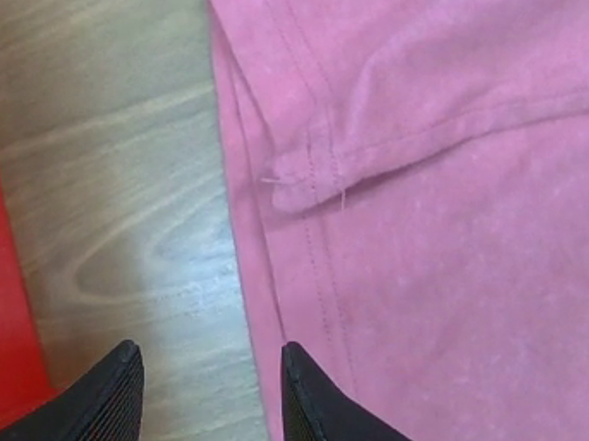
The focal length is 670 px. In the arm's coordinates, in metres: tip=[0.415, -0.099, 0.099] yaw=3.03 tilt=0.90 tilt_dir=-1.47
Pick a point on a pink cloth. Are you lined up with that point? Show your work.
Pink cloth: at (500, 96)
Where the gripper would land, going straight down: (279, 326)
Gap right in the image ≈ 0.069 m
Gap up in the image ≈ 0.071 m
Image right, in the arm's axes = (cos(yaw), sin(yaw)) = (cos(3.03), sin(3.03)) = (-0.994, 0.111)
Image up, in the arm's axes = (-sin(yaw), cos(yaw)) = (-0.111, -0.994)
Move = gap right * image right + gap up * image up = 0.069 * (-0.994, 0.111) + 0.071 * (-0.111, -0.994) = (-0.076, -0.063) m
Target = tip + move = (0.415, -0.099) + (-0.076, -0.063) = (0.339, -0.162) m
Length of the move = sqrt((-0.076)^2 + (-0.063)^2) = 0.099 m
Lined up (within 0.02 m)? 0.099 >= 0.02, so no
